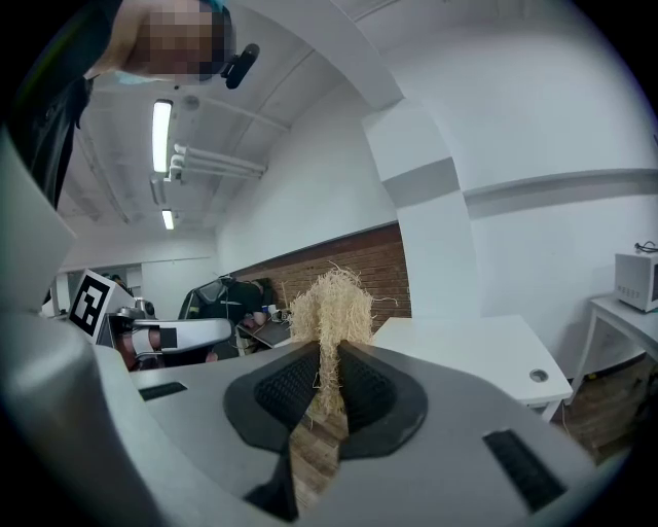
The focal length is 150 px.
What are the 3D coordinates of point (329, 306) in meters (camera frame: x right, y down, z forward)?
(-0.001, 0.029, 0.104)

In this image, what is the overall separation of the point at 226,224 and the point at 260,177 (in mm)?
1912

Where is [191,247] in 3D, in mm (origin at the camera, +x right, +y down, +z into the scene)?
(-4006, -454, 3595)

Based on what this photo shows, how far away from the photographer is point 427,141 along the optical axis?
0.609 metres

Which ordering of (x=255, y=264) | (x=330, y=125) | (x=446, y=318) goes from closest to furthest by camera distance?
(x=446, y=318) < (x=330, y=125) < (x=255, y=264)

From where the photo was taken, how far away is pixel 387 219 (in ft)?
3.319

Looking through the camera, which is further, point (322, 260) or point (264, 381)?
point (322, 260)

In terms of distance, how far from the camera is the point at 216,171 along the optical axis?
1.754 meters

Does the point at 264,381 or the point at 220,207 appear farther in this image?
the point at 220,207

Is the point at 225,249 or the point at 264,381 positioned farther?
the point at 225,249

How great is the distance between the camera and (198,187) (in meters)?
2.338

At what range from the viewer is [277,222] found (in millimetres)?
1856

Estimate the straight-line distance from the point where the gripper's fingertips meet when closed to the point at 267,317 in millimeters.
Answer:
1513

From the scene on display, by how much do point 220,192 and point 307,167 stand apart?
2.468 m

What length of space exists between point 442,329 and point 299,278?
1572 millimetres

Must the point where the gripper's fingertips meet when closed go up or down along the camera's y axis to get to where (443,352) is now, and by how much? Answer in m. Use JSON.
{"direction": "down", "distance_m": 0.299}

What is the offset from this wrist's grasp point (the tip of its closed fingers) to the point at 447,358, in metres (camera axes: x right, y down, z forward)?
(0.442, 0.301, 0.335)

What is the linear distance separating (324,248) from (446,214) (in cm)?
112.4

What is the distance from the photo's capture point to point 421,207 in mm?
818

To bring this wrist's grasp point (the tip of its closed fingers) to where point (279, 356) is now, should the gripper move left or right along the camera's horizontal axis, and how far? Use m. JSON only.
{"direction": "left", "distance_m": 0.022}

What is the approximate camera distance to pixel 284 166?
5.611 ft

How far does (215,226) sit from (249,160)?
2979 millimetres

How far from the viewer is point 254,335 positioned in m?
1.077

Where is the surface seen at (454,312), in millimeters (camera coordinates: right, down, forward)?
(712, 282, 730)

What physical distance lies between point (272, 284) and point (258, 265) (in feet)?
1.534

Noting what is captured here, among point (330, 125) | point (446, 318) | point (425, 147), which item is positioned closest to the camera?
point (425, 147)

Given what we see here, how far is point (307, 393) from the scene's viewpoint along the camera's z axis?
3.27 inches
